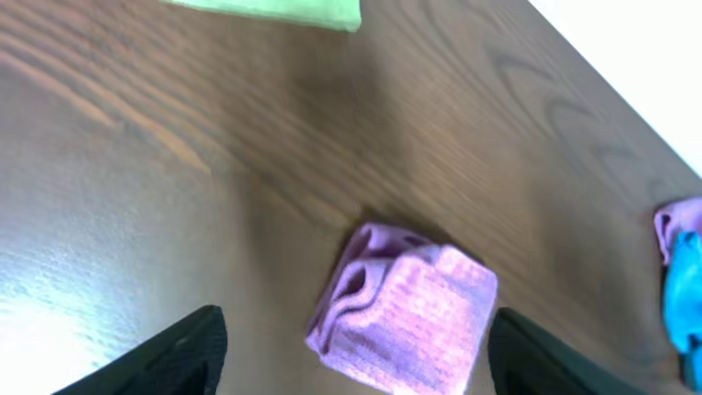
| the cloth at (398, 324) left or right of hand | right |
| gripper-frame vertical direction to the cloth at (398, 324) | down |
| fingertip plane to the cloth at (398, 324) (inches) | 5.2 |
